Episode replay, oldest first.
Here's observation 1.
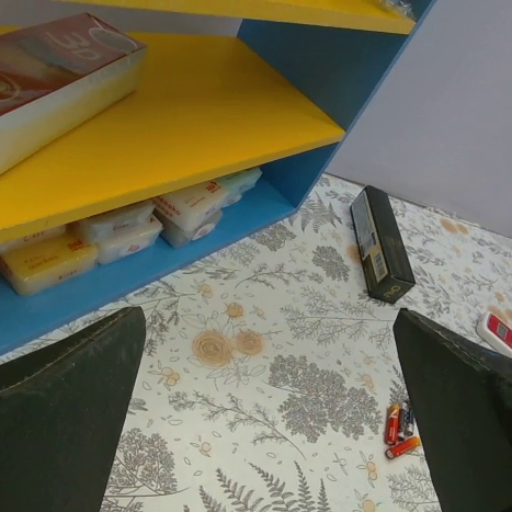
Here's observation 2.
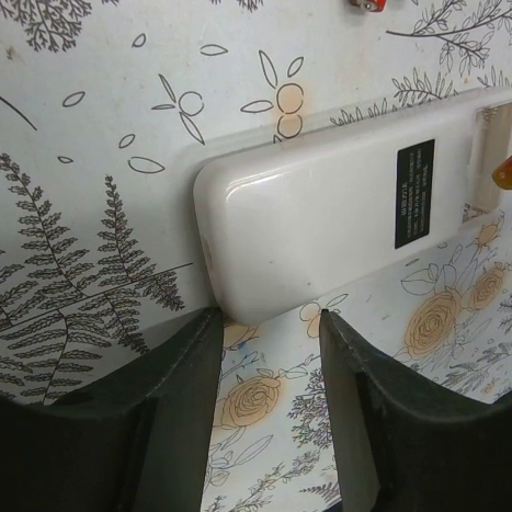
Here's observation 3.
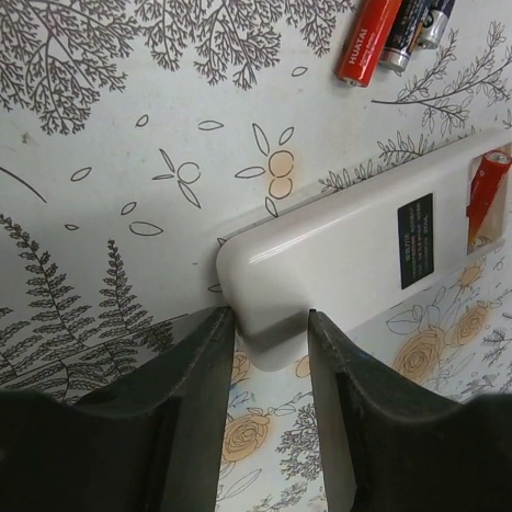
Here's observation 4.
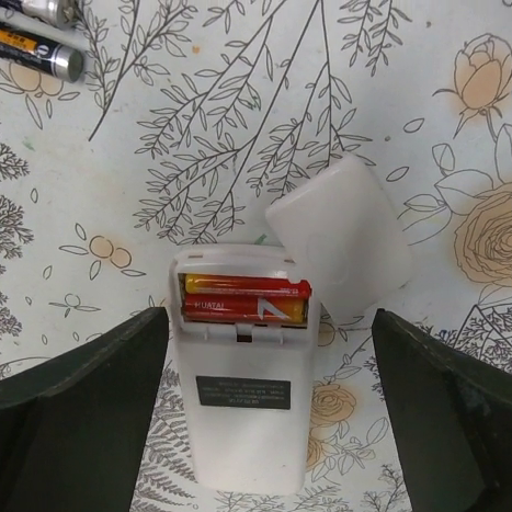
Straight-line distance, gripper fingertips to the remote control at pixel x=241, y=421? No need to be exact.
about 6 centimeters
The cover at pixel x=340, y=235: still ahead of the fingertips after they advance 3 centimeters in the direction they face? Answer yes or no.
no
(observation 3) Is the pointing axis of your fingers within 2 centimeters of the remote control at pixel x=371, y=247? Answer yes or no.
no
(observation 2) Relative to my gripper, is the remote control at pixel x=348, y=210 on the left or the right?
right
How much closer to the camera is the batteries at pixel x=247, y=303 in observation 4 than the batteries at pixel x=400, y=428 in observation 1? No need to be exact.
29 centimeters
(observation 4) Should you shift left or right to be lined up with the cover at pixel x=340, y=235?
right
